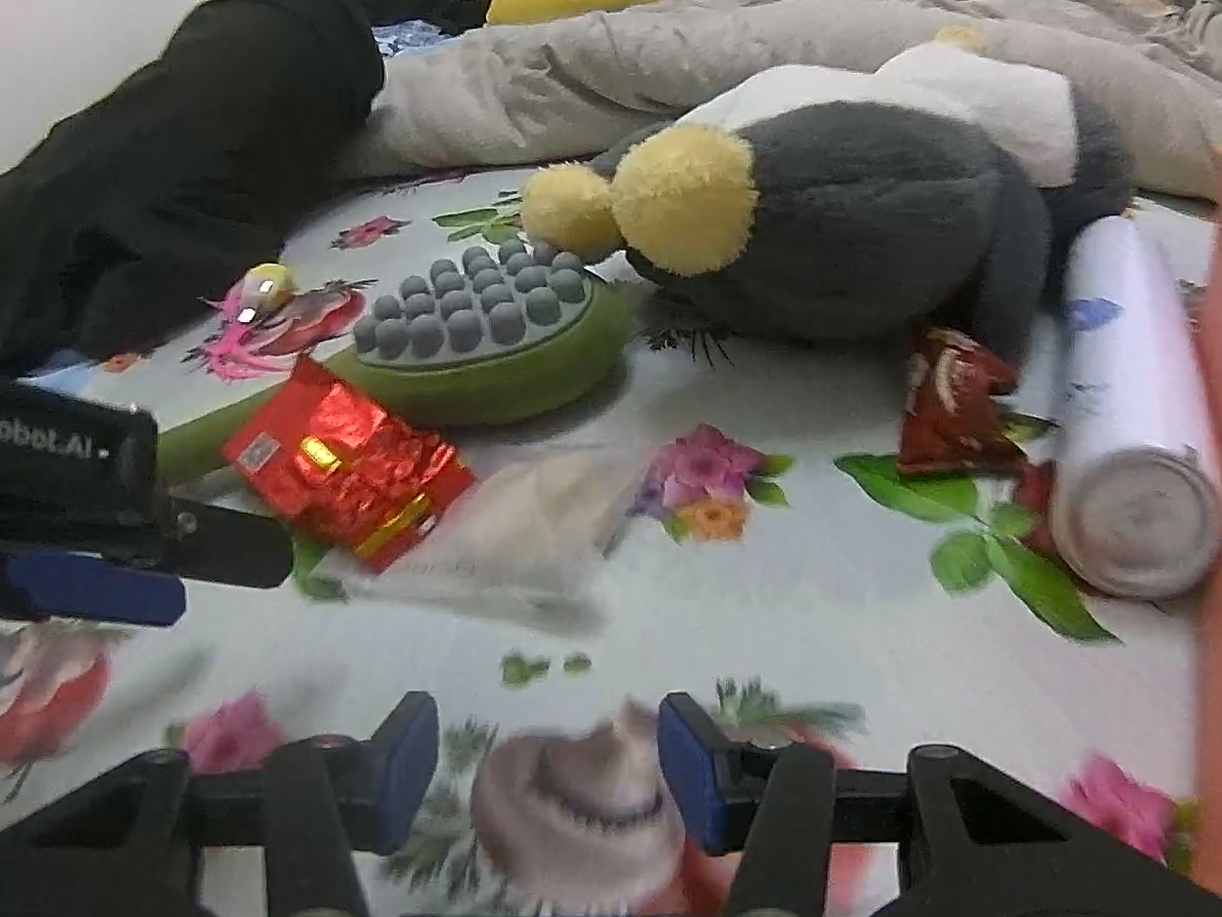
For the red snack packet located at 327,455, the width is 5.6 centimetres.
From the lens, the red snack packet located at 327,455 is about 27.9 centimetres away.
